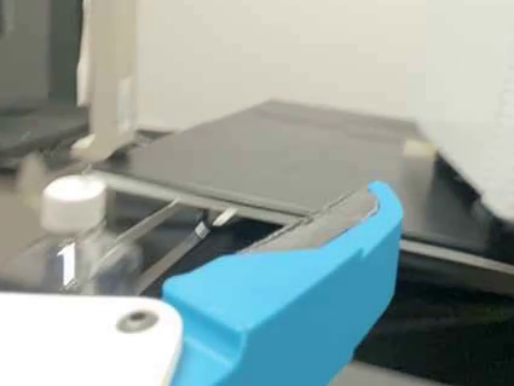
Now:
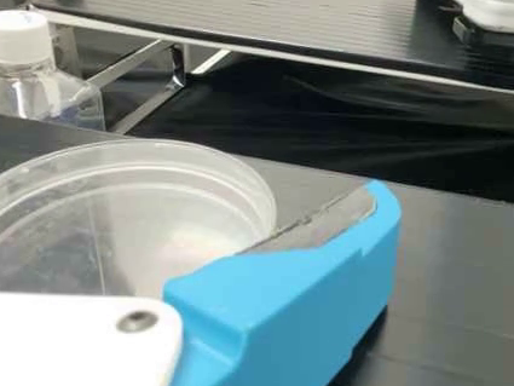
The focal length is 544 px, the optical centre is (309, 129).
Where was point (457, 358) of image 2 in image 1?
out of view
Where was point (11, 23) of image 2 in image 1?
[71, 193]
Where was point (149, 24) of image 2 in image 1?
[190, 191]
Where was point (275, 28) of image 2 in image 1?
[306, 198]
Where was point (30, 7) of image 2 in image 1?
[86, 170]
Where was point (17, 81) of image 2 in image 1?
[65, 246]
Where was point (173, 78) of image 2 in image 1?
[197, 226]
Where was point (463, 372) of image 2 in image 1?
out of view
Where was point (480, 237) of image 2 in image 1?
out of view
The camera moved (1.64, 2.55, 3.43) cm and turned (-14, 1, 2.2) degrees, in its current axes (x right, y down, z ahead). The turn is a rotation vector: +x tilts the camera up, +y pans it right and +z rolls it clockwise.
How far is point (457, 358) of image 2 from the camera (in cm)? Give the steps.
Match in image 1: out of view, so can't triangulate
Depth ≈ 14.2 cm
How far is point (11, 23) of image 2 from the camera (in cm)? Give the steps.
Match in image 1: (71, 193)
Lens distortion: small
Corrected for the turn = (71, 193) rotated by (14, -1, -2.2) degrees = (60, 69)
Parallax in x = 60 - 11 = 49 px
Pixels from centre = 60 - 309 = -249 px
Depth = (focal length * move right - pixels from centre * move ahead) / parallax = (544 * 1.64 - (-249) * 3.43) / 49 = (892.16 - (-854.07)) / 49 = 1746.23 / 49 = 35.6 cm
